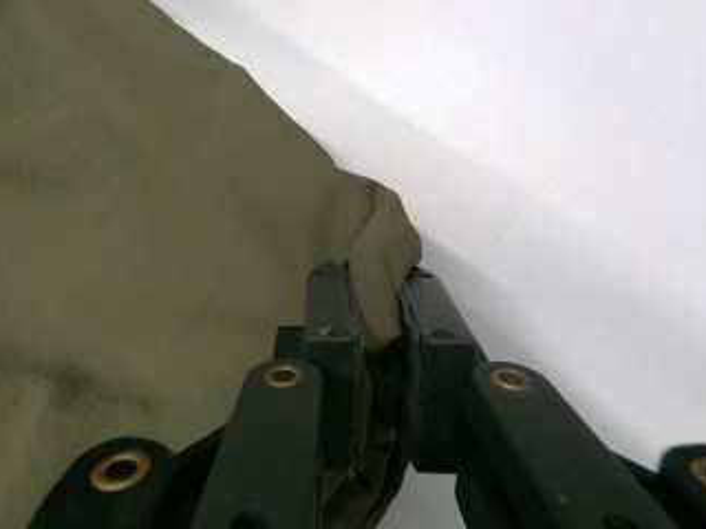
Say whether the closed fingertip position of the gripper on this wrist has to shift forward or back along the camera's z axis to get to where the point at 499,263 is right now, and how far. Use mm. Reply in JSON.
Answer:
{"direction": "forward", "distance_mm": 45}

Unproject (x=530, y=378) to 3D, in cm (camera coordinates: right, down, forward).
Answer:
(2.5, 1.6, 7.0)

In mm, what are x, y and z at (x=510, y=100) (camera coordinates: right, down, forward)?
(60, -64, 189)

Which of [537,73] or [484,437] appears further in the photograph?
[537,73]

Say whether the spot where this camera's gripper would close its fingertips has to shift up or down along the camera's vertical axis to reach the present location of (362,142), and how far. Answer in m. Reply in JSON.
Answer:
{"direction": "up", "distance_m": 0.053}

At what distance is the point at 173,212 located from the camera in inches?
6.30

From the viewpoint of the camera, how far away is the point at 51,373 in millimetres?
137

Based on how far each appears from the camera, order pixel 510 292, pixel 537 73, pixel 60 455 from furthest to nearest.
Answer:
pixel 537 73, pixel 510 292, pixel 60 455

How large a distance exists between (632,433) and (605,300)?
3.9cm

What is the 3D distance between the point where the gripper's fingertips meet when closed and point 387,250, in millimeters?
12

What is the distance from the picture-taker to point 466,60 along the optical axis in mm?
200

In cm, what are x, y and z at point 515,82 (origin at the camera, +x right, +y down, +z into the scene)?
(6.3, -7.2, 19.3)

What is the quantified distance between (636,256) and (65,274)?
187 millimetres

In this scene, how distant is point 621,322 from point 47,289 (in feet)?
0.599

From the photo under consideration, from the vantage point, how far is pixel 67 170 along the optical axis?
16.7 centimetres

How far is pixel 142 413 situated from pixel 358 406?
0.251 ft

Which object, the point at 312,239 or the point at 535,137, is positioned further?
the point at 535,137

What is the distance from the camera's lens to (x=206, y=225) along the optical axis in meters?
0.157

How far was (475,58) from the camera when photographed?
200mm

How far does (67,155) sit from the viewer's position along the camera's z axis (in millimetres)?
169

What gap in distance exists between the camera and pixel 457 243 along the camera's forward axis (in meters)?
0.162

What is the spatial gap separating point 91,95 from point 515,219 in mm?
162

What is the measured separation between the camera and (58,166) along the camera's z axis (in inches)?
6.60

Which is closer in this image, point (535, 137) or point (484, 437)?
point (484, 437)

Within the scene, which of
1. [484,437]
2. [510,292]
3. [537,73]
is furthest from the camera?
[537,73]

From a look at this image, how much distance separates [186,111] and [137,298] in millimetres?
72

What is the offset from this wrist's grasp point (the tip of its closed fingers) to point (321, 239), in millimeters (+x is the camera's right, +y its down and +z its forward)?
(-11, -14, 29)
